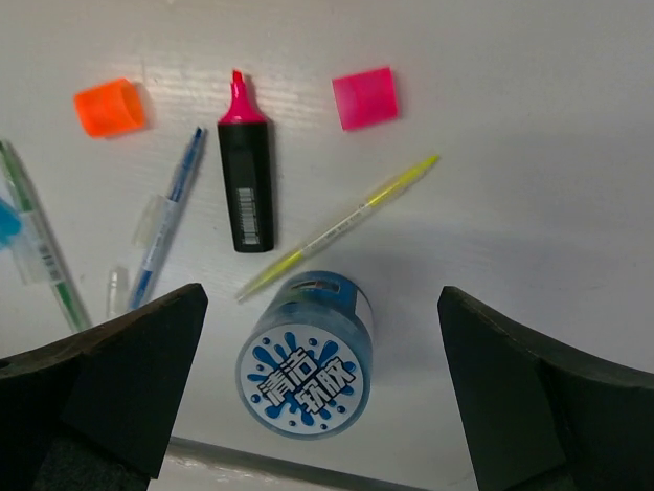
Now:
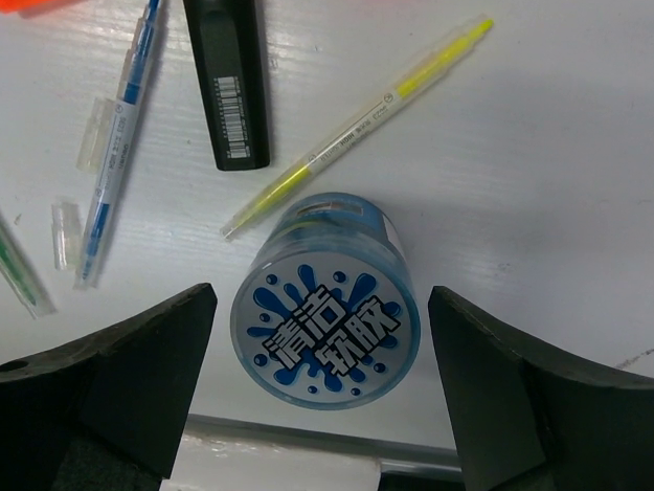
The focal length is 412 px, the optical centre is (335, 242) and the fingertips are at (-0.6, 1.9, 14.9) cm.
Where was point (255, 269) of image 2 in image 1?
[255, 333]
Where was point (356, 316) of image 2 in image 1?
[324, 370]
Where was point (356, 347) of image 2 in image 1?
[324, 392]
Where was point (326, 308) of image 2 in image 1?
[303, 363]
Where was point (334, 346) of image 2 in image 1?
[308, 391]
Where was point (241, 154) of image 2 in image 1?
[252, 241]
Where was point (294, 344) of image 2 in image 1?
[280, 388]
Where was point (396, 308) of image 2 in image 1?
[352, 366]
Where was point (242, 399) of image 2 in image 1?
[242, 431]
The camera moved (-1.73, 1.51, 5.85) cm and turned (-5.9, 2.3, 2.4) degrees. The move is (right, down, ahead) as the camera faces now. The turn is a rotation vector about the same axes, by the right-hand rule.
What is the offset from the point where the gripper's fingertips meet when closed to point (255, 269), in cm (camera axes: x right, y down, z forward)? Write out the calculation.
Same point in image 1: (255, 333)
Lens distortion: small
With the camera's turn undone = (255, 333) rotated by (5.9, -2.3, -2.4) degrees = (242, 293)
Parallax in y = 293 - 269 = 24 px
Pixels from centre = 293 - 242 = 51 px
Depth = (focal length × move down - pixels from centre × move ahead) / parallax = (412 × 1.51 - 51 × 5.85) / 24 = (622.12 - 298.35) / 24 = 323.77 / 24 = 13.5 cm
Right of the camera = (x - centre x) × depth / focal length = (255 - 335) × 13.5 / 412 = -2.6 cm
Down from the camera = (y - centre y) × depth / focal length = (269 - 242) × 13.5 / 412 = 0.9 cm
From the fingertips = (right, down, depth) - fingertips = (-2.6, 0.9, 13.5) - (-0.6, 1.9, 14.9) = (-2.0, -1.0, -1.4) cm
Is that point where the fingertips would close? maybe
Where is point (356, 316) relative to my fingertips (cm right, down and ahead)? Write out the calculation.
Same point in image 1: (324, 370)
Lens distortion: small
With the camera's turn undone = (324, 370) rotated by (5.9, -2.3, -2.4) degrees = (312, 326)
Parallax in x = 312 - 356 = -44 px
Pixels from centre = 312 - 335 = -23 px
Depth = (focal length × move right - pixels from centre × move ahead) / parallax = (412 × (-1.73) - (-23) × 5.85) / (-44) = (-712.76 - (-134.55)) / (-44) = -578.21 / (-44) = 13.1 cm
Right of the camera = (x - centre x) × depth / focal length = (356 - 335) × 13.1 / 412 = 0.7 cm
Down from the camera = (y - centre y) × depth / focal length = (316 - 242) × 13.1 / 412 = 2.4 cm
From the fingertips = (right, down, depth) - fingertips = (0.7, 2.4, 13.1) - (-0.6, 1.9, 14.9) = (1.3, 0.5, -1.8) cm
Is that point where the fingertips would close? maybe
